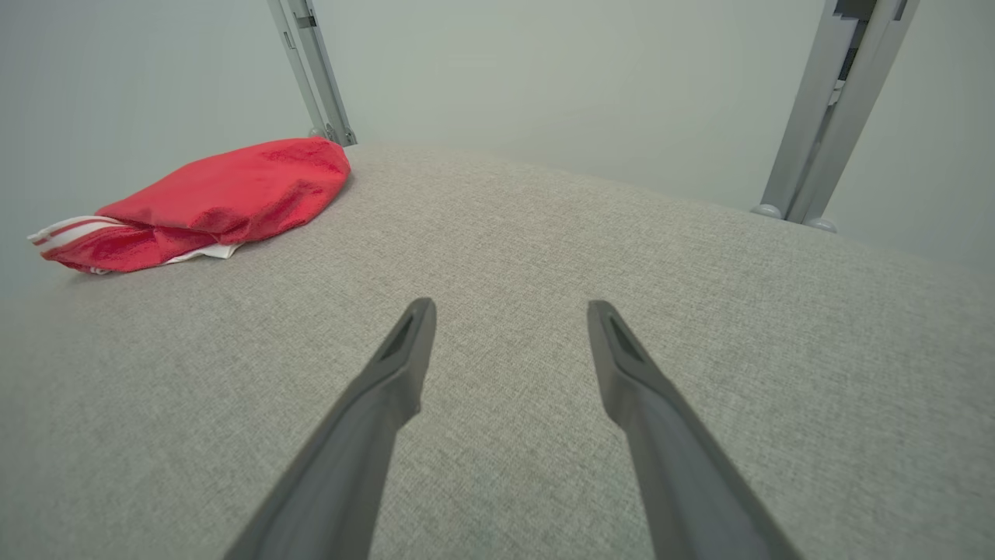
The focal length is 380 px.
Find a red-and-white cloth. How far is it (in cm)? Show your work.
Location: (253, 191)
Edge pixels: (76, 268), (343, 151)
Span in pixels = sqrt((343 - 76)^2 + (268 - 151)^2) = 292 px
True span: about 23.6 cm
Distance = focal length * true span / span in pixels = 380 * 23.6 / 292 = 30.7 cm
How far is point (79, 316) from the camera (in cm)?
26.2
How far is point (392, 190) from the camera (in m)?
0.351
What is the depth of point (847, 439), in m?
0.136
